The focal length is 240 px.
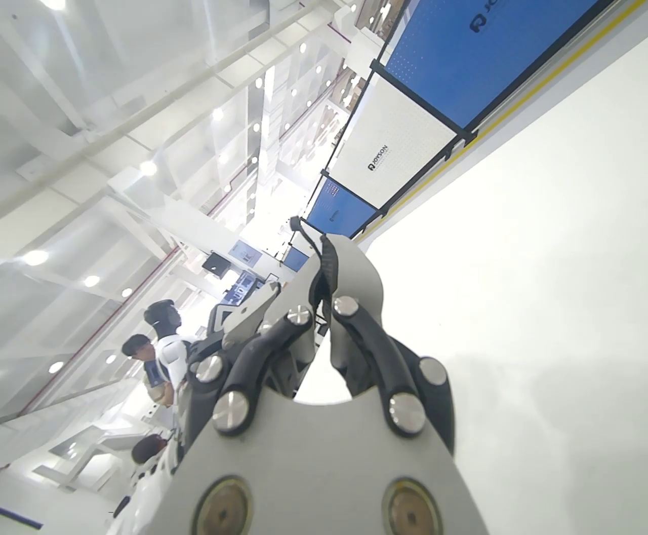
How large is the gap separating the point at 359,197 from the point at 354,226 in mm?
548

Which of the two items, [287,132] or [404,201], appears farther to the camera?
[287,132]

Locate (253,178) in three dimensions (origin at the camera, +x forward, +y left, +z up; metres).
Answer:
(7.582, 2.474, 2.640)

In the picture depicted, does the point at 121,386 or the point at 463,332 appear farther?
the point at 121,386

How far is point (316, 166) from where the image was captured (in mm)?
7606

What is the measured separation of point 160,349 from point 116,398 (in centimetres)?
709.0

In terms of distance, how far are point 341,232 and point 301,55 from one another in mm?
6720

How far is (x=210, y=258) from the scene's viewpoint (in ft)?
16.478

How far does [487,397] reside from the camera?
6.89 inches

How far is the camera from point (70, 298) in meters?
5.010

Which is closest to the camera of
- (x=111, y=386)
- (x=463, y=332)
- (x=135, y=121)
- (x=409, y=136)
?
(x=463, y=332)

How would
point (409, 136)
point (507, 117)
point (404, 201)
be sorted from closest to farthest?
1. point (507, 117)
2. point (409, 136)
3. point (404, 201)

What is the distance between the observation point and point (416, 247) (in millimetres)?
417

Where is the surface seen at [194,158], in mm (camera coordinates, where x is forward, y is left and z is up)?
(6059, 3599, 2645)

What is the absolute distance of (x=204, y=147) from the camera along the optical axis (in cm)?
616.1

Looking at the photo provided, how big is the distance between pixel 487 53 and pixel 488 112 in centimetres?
40.2

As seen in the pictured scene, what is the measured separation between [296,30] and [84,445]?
11510 mm

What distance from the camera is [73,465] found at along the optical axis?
4283 millimetres

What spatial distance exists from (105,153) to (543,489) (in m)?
6.771

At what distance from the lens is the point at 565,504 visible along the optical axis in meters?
0.112

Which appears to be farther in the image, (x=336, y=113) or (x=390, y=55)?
(x=336, y=113)

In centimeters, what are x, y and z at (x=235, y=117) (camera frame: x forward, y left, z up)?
(639.1, 262.6, 396.1)

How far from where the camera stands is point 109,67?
4.165 meters
